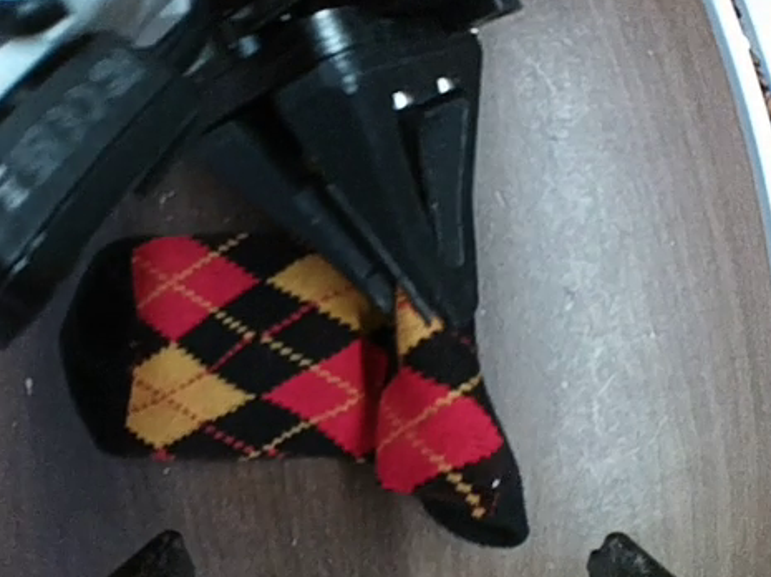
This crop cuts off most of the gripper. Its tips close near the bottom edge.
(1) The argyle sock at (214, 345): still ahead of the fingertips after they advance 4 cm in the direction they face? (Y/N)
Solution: Y.
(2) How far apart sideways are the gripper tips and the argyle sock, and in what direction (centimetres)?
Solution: 6 to the left
